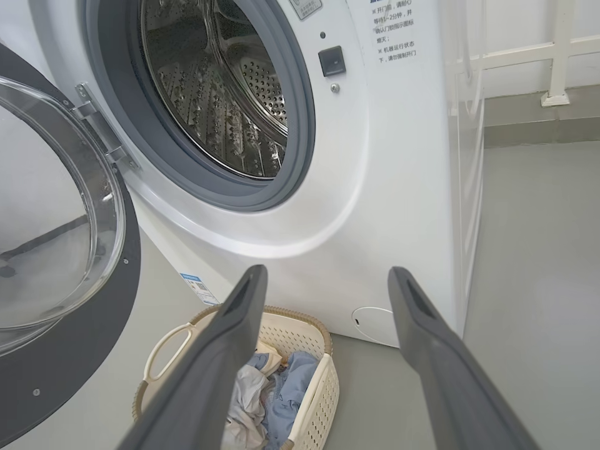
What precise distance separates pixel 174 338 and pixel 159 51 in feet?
1.48

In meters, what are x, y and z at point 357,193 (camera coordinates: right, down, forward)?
(0.059, -0.032, 0.310)

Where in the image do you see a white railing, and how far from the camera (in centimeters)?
(556, 55), 70.6 centimeters

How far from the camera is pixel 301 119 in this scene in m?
0.30

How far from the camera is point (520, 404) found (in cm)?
36.9

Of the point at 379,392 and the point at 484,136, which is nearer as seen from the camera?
the point at 379,392

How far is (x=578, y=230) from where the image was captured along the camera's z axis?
53.6 centimetres

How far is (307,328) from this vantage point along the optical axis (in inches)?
17.90

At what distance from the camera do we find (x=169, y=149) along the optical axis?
471 millimetres

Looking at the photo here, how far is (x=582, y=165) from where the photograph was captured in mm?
658

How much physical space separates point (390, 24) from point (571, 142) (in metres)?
0.83

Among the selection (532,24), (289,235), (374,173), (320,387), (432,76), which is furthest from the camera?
(532,24)

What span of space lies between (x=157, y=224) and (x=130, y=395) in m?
0.35

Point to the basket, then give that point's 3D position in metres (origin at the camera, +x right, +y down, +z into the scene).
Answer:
(319, 387), at (0.023, 0.192, 0.357)

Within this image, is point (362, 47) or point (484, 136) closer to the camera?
point (362, 47)

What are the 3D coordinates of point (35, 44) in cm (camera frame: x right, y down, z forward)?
(-33.7, -23.0, 38.6)

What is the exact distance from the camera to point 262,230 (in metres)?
0.46

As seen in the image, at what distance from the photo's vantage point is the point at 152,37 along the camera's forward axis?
43.8cm

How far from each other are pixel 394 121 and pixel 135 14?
39.2 centimetres
